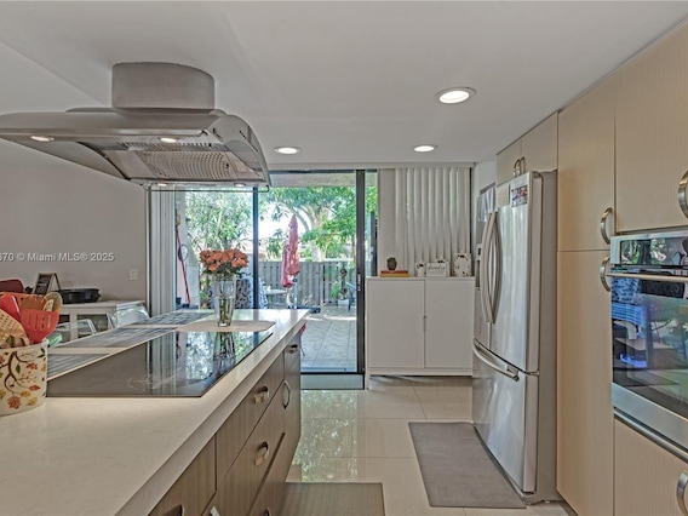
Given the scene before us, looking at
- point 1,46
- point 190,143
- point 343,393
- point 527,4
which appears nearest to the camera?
point 527,4

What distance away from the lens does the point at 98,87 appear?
204cm

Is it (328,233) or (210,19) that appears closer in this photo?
(210,19)

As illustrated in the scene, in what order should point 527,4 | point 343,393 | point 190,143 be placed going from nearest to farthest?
point 527,4, point 190,143, point 343,393

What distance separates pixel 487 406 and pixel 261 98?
2.38 meters

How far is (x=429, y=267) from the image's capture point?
4463 millimetres

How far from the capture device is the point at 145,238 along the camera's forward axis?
4681mm

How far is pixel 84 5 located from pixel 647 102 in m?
1.98

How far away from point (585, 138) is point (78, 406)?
88.6 inches

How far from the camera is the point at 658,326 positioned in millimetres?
1475

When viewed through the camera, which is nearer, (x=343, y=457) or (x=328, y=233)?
(x=343, y=457)

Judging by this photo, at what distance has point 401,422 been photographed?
11.2 ft

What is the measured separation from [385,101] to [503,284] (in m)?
1.28

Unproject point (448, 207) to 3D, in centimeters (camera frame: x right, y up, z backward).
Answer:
(114, 55, -459)

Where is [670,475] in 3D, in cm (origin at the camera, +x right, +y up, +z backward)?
(109, -73, -141)

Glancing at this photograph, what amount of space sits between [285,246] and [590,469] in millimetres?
3573

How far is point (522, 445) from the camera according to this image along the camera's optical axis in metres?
2.30

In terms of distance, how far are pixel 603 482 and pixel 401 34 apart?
2029 millimetres

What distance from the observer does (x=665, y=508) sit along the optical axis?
143 cm

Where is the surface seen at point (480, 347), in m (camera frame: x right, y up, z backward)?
(0.97, -0.63, -3.00)

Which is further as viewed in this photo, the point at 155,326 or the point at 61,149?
the point at 155,326

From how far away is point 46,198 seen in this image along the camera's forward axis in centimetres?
467

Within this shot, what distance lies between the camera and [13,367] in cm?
101
